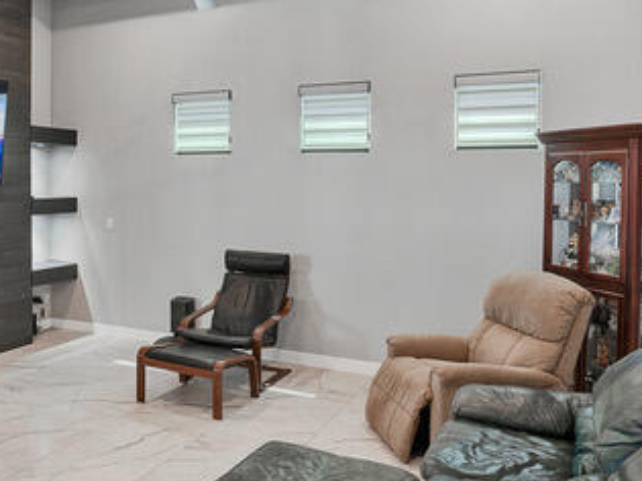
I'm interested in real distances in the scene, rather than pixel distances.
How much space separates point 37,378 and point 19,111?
233cm

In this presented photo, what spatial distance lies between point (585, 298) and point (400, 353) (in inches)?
42.8

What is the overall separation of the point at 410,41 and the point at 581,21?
3.76 feet

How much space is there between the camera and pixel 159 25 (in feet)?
18.5

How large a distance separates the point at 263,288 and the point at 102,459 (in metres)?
2.01

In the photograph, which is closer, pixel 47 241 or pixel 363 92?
pixel 363 92

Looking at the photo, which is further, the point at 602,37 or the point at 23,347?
the point at 23,347

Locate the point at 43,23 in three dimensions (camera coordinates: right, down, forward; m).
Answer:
(-2.83, -2.22, 6.05)

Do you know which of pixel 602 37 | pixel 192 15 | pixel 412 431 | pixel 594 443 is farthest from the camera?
pixel 192 15

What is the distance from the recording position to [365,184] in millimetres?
5117

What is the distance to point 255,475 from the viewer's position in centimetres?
243

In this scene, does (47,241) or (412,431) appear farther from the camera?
(47,241)

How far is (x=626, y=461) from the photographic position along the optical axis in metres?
2.14

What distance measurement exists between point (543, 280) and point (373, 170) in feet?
5.50

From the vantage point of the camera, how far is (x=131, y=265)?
597cm

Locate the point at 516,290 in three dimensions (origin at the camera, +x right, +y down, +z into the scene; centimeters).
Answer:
(110, 27, 394)

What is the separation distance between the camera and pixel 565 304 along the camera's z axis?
3.63 m

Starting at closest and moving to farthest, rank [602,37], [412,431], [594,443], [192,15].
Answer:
[594,443] → [412,431] → [602,37] → [192,15]

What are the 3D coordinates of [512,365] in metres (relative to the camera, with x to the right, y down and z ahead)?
(1.01, 0.66, 3.71)

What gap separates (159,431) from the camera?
3.94 m

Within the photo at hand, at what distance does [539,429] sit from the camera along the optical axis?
2990mm

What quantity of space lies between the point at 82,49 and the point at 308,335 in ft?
11.6

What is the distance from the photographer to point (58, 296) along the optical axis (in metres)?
6.33
